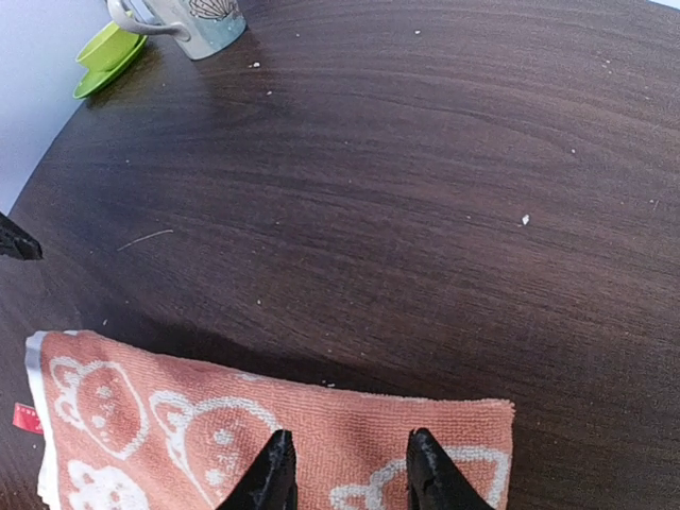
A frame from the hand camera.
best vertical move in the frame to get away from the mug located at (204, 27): down
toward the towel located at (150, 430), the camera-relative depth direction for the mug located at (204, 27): closer
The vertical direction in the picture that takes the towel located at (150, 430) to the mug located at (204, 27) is up.
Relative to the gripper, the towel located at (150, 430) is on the left.
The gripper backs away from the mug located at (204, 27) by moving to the right.
